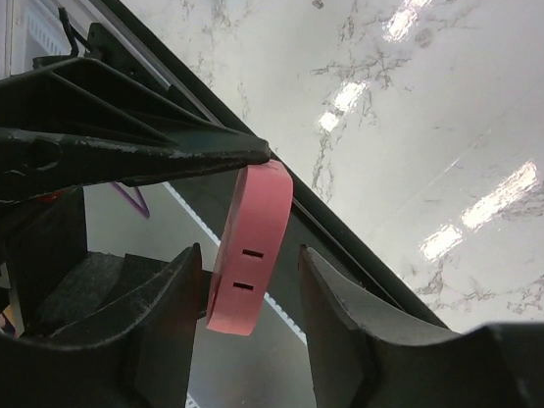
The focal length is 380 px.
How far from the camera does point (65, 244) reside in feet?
0.535

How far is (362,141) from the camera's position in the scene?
344 millimetres

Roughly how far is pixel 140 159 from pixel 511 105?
266 millimetres

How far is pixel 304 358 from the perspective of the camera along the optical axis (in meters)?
0.482

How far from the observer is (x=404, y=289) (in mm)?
377

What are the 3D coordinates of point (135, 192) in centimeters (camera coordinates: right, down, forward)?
(-20.4, -1.7, 56.3)

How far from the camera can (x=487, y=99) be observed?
0.915ft

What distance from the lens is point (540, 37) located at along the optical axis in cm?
25.1

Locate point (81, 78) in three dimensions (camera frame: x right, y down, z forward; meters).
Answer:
(-0.071, -0.047, 0.138)

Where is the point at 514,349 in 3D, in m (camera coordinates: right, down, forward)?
(0.021, 0.013, 0.034)

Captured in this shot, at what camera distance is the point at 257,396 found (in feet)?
1.880

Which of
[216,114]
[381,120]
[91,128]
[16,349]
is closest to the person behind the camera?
[16,349]

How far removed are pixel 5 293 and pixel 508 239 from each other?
329mm

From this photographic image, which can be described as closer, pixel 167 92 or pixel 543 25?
pixel 543 25

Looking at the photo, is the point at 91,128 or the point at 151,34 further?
the point at 151,34

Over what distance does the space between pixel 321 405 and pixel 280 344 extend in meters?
0.422

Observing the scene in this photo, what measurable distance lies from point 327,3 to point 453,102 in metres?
0.129

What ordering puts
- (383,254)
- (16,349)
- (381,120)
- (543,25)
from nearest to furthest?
(16,349) < (543,25) < (381,120) < (383,254)

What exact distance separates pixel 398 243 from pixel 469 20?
18.8 cm

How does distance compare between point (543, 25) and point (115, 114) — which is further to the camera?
point (543, 25)

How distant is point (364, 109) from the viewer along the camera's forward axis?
33.2cm

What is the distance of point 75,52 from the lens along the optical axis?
1.628 feet

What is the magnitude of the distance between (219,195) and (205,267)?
0.122 m
